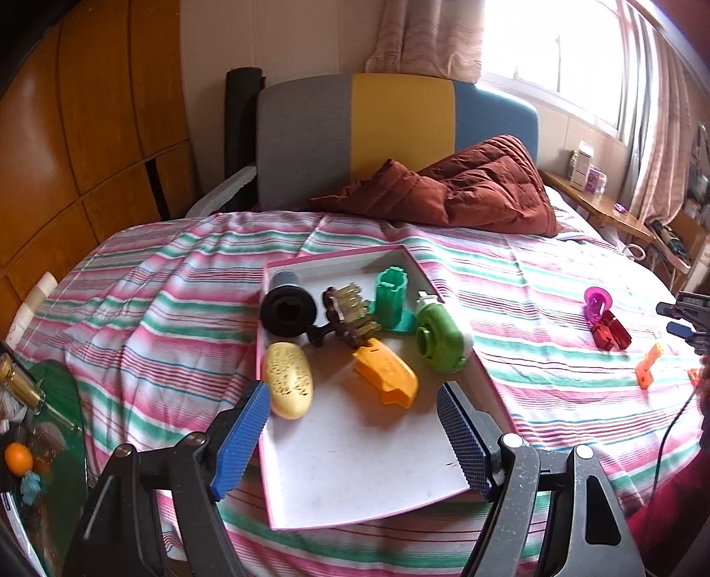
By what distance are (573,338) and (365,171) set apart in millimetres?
881

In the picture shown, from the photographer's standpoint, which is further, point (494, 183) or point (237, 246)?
point (494, 183)

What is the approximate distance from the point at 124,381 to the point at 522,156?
91.4 centimetres

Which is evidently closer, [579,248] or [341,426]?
[341,426]

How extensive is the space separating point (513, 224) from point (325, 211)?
382mm

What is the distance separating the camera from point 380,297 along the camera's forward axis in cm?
26.1

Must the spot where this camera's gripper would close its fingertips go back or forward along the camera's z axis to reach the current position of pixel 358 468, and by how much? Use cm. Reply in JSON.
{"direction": "forward", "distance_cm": 5.6}

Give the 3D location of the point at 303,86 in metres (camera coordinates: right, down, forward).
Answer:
(-0.188, -0.853, 0.765)

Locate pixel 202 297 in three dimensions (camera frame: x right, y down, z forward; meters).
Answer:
(-0.214, -0.018, 0.346)

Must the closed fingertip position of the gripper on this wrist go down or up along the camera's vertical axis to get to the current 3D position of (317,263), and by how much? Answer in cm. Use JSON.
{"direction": "up", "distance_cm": 9.6}

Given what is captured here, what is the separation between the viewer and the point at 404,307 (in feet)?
1.035

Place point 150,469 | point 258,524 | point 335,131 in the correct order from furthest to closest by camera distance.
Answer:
point 335,131 > point 258,524 > point 150,469

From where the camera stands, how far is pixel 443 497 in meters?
0.145

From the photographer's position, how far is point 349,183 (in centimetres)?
95.3

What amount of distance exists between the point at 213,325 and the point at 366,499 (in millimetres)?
261

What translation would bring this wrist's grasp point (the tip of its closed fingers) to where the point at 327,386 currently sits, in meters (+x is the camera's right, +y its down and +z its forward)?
(-0.023, 0.034, 0.111)

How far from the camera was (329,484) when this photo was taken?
6.99 inches

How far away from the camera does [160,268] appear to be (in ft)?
1.331

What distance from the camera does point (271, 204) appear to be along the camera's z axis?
40.65 inches

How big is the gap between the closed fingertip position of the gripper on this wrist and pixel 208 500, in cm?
9.0

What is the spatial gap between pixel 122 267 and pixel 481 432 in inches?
26.39

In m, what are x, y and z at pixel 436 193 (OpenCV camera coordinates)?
(0.154, -0.213, 0.450)

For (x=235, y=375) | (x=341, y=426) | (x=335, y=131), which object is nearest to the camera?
(x=341, y=426)

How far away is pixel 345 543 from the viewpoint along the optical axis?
14.4 cm

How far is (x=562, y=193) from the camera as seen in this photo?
2.846 ft

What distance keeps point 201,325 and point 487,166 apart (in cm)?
68.6
